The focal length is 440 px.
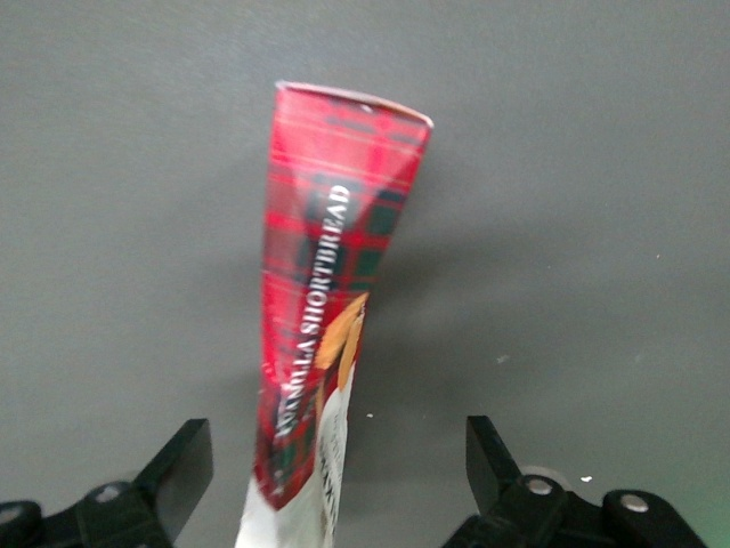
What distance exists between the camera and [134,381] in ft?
0.81

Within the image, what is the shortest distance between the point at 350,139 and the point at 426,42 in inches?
4.69

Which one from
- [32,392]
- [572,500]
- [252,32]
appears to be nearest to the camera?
[572,500]

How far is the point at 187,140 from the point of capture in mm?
212

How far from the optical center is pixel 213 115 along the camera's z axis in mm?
210

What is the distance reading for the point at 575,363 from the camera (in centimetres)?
26.1

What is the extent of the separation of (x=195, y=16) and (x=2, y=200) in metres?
0.13

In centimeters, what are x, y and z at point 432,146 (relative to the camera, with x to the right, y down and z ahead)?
(3.2, -6.6, 21.9)

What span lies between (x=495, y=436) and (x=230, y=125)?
0.18m

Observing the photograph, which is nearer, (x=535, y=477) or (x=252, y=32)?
(x=535, y=477)

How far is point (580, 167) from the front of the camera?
22.7cm

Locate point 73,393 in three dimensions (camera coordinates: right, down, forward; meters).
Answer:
(-0.166, 0.064, 0.248)

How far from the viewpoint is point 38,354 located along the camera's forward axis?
0.787 ft

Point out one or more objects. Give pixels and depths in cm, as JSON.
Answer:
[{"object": "box", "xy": [325, 297], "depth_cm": 12.9}]

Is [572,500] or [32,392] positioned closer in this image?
[572,500]

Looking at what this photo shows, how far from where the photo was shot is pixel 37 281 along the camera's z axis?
0.23 metres

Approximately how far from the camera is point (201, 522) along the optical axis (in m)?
0.28

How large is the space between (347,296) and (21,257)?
19.4 cm
